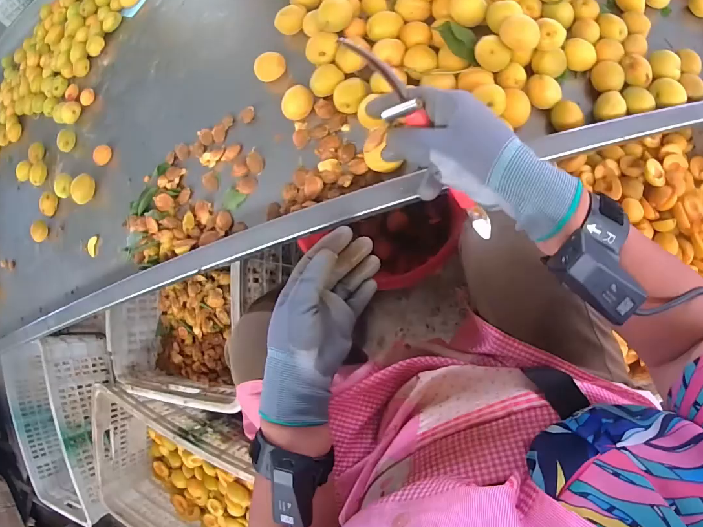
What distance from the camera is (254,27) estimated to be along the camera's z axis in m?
0.529

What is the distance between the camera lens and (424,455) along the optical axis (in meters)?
0.323

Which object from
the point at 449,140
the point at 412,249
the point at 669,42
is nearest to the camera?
the point at 449,140

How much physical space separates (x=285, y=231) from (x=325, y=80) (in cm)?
19.2

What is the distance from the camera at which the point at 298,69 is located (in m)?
0.517

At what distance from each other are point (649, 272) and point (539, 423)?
0.526 ft

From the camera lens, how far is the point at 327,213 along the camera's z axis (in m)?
0.429

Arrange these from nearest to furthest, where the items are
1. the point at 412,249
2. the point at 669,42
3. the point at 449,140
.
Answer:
the point at 449,140 → the point at 669,42 → the point at 412,249

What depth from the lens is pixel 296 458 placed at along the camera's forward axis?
0.275 metres

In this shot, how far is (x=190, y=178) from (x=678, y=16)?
0.794 m

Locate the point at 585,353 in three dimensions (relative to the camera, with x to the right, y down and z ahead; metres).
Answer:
(0.234, 0.097, 0.349)

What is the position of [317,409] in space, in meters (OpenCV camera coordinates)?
(-0.034, 0.124, 0.328)

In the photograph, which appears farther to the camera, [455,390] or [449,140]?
[455,390]

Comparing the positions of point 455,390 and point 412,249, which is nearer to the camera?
point 455,390

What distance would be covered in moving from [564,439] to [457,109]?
9.87 inches

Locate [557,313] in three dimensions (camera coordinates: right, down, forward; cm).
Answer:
(20.2, 5.2, 35.6)

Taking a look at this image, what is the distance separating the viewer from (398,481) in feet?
1.054

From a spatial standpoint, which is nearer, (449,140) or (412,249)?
(449,140)

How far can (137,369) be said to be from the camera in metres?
0.763

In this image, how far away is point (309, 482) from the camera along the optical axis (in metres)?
0.283

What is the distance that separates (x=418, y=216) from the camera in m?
0.768

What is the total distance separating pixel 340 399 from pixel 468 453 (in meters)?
0.150

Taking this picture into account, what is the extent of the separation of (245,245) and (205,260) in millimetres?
55
